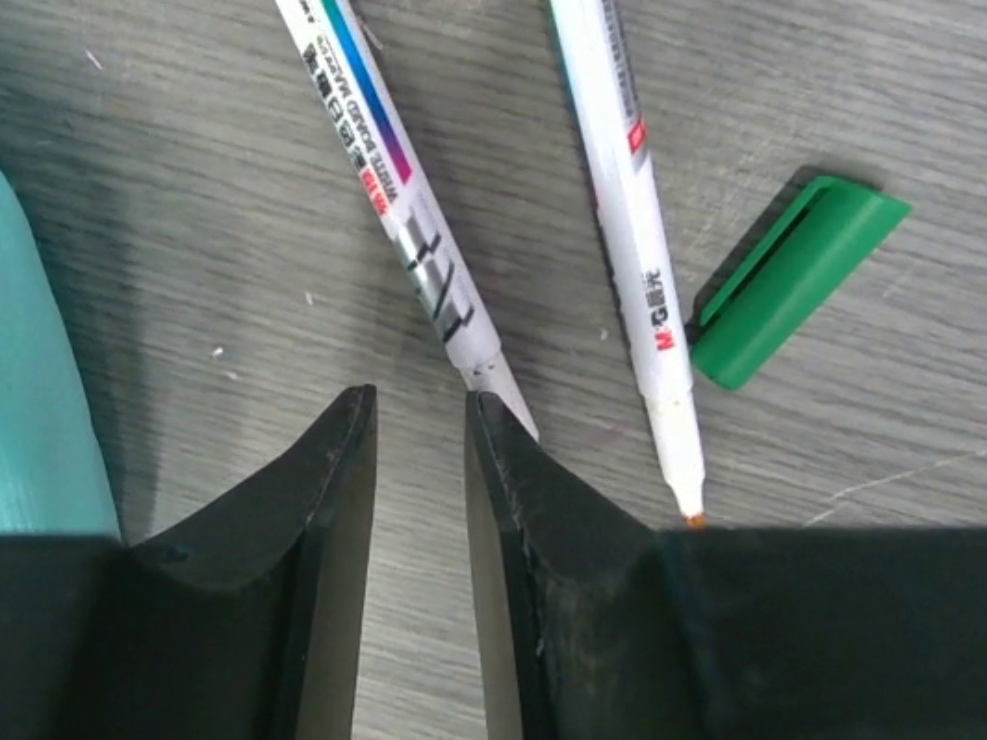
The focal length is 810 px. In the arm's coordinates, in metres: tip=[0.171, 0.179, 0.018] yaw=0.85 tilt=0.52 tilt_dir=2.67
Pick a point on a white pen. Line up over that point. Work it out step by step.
White pen: pixel (422, 255)
Where the gripper would land: (424, 383)
Error right in the picture ≈ 0.001 m
Error up in the picture ≈ 0.029 m
Picture right, in the arm's axes = (cos(yaw), sin(yaw)) = (cos(0.85), sin(0.85)) = (0.660, 0.751)
Picture up, in the arm's axes = (-sin(yaw), cos(yaw)) = (-0.751, 0.660)
Move = error right · picture right + error up · picture up = 0.001 · (0.660, 0.751) + 0.029 · (-0.751, 0.660) = (-0.021, 0.020) m
New position = tip + move = (0.171, 0.179) + (-0.021, 0.020) = (0.150, 0.199) m
Length of the move = √((-0.021)² + 0.020²) = 0.029 m
Lined up before the move (within 0.02 m)? 0.029 ≥ 0.02, so no
